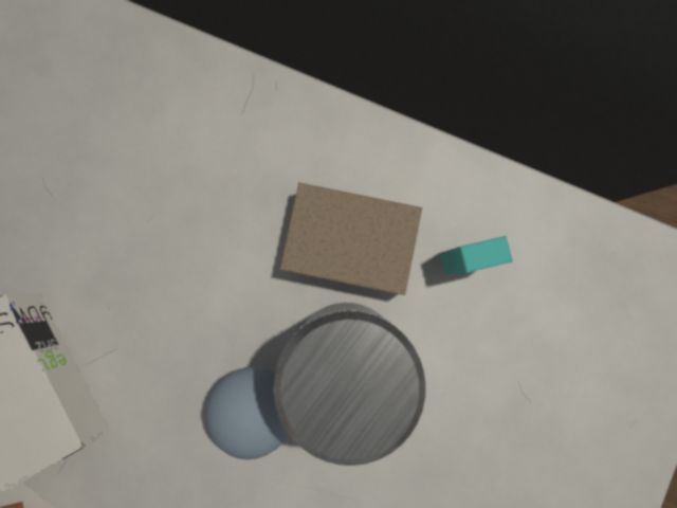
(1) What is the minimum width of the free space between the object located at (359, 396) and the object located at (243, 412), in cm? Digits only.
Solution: 0.5
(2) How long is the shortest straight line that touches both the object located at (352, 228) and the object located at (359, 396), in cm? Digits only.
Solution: 1.2
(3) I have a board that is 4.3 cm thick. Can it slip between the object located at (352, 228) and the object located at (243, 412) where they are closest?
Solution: Yes
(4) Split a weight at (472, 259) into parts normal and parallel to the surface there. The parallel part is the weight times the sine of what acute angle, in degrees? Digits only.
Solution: 0
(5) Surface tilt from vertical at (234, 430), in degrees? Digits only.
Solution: 78
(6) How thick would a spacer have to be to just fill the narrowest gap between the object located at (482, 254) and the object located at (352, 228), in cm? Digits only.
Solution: 2.2
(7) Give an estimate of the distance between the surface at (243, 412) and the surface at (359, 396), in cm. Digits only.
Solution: 8.8
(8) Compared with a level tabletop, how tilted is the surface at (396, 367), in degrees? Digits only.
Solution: 0
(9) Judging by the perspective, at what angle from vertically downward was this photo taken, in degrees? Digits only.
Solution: 4
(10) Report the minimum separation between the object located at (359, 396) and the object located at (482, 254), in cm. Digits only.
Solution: 5.4
